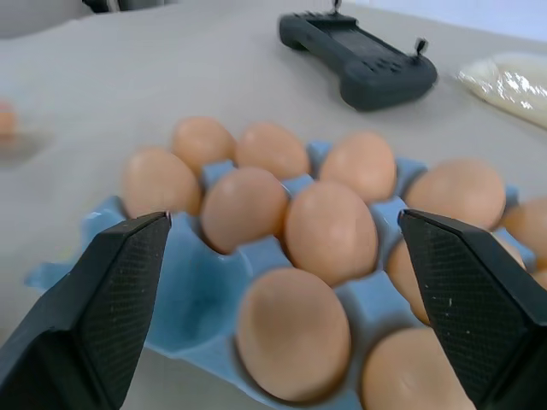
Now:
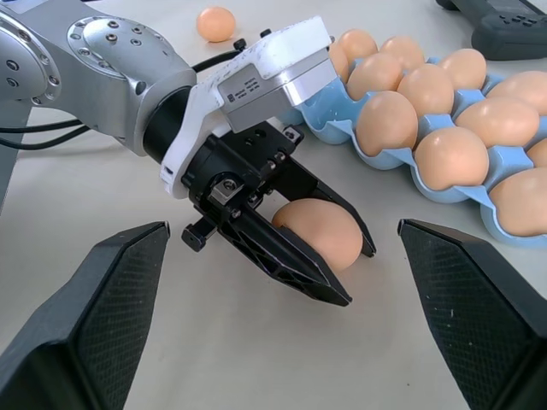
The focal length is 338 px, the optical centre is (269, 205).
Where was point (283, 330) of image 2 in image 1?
out of view
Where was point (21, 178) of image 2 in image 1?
out of view
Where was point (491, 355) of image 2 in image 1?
on the gripper
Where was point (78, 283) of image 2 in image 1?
on the gripper
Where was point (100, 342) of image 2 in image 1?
on the gripper
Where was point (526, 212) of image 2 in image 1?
out of view
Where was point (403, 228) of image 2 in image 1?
on the gripper
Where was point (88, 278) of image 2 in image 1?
on the gripper
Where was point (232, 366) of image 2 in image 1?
out of view
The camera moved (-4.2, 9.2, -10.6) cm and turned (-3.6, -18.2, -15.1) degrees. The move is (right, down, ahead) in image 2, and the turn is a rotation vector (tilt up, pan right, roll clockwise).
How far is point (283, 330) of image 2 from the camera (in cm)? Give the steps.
In image 1: out of view, so can't triangulate
Depth by eye ≈ 16.9 cm
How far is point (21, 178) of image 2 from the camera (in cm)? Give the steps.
In image 1: out of view, so can't triangulate
Depth by eye ≈ 25.1 cm
